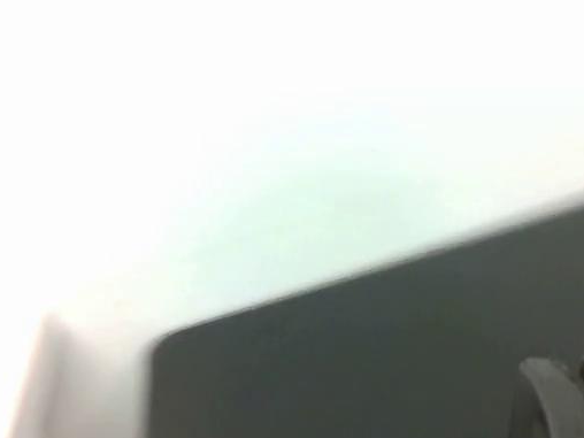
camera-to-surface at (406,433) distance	48.2 cm
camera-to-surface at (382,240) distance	67.1 cm
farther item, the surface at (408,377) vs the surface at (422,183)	The surface at (422,183)
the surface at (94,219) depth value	60.9 cm
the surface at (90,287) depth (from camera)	63.5 cm
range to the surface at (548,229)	65.7 cm
